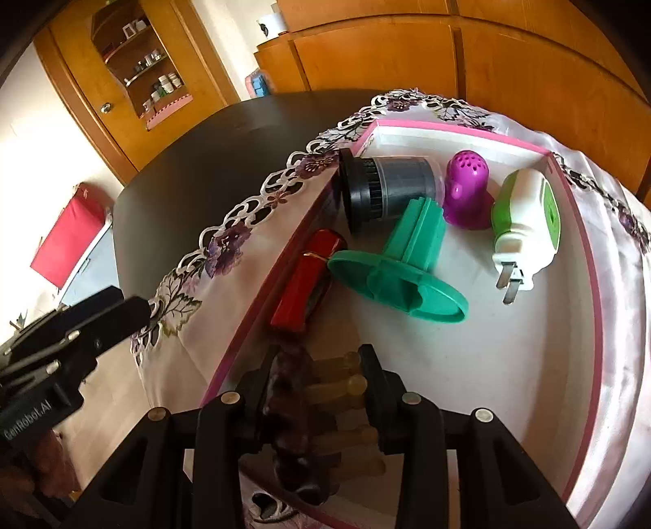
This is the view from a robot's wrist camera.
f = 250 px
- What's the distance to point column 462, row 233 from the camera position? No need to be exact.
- 0.15 meters
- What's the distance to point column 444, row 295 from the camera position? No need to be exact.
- 0.11 meters
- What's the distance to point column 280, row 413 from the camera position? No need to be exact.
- 0.08 meters
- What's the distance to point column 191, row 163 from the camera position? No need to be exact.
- 0.40 meters
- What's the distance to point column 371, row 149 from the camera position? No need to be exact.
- 0.22 meters
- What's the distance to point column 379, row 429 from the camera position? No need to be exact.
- 0.07 meters
